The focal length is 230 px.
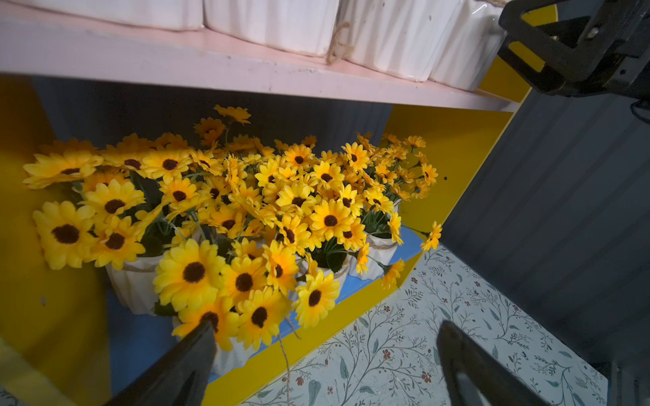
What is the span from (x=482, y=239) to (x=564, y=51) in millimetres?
638

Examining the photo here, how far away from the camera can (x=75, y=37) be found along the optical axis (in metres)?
0.061

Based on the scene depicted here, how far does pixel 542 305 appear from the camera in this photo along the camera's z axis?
61.4 cm

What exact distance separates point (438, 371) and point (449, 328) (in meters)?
0.445

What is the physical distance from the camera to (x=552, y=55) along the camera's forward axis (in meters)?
0.178

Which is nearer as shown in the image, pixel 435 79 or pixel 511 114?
pixel 435 79

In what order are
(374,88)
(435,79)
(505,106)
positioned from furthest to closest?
(505,106) → (435,79) → (374,88)

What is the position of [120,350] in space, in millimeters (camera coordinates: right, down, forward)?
(-198, 133, 219)

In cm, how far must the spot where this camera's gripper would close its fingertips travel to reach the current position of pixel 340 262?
16.6

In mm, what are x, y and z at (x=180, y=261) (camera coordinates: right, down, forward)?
(-85, 32, 134)

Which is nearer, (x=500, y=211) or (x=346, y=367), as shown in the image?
(x=346, y=367)

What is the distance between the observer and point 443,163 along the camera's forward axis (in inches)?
16.33

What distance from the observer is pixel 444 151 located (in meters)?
0.409

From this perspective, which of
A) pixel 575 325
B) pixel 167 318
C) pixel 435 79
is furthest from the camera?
pixel 575 325

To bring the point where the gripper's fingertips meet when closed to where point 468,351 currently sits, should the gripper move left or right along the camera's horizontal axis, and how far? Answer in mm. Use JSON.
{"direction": "right", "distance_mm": 47}

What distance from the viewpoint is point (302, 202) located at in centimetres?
20.9

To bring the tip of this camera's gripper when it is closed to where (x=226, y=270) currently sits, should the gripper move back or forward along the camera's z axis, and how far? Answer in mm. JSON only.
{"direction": "forward", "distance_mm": 64}

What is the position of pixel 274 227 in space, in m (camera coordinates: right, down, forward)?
(-0.043, 0.020, 0.195)

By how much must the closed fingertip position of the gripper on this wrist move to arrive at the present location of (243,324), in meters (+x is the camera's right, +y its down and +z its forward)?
(-0.052, 0.023, 0.051)

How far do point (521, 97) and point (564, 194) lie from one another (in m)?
0.390

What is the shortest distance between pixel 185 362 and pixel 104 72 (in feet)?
0.291

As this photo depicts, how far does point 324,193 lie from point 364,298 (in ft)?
1.043

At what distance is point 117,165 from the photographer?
0.178m

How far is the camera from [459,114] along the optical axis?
37.9 centimetres

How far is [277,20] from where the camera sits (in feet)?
0.389

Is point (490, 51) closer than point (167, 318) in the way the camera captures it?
Yes

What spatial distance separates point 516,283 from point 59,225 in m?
0.897
